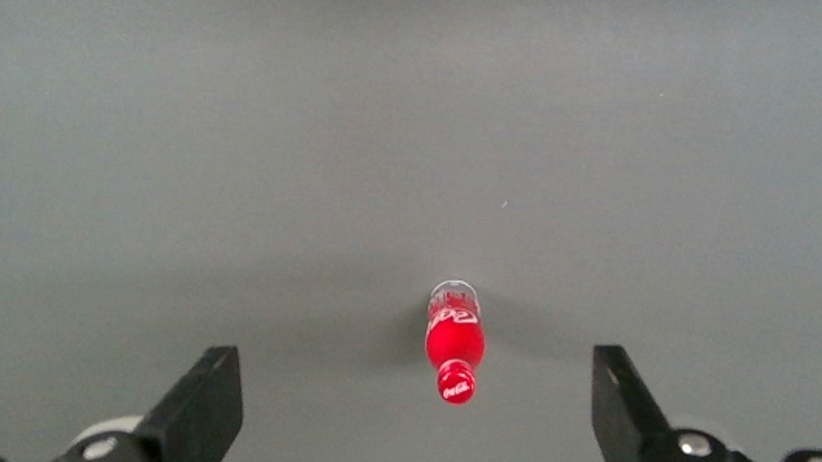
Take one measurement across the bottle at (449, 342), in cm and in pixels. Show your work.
Real span ≈ 5.6 cm
Endpoints: (425, 342), (484, 342)
Span in pixels = 484 - 425 = 59 px
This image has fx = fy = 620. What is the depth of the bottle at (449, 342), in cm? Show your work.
Depth = focal length · real span / span in pixels = 620 · 5.6 / 59 = 58.8 cm
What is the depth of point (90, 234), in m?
0.629
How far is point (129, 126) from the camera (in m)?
0.618
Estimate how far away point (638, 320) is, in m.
0.639
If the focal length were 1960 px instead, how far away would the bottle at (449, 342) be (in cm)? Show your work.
Depth = focal length · real span / span in pixels = 1960 · 5.6 / 59 = 186.0 cm
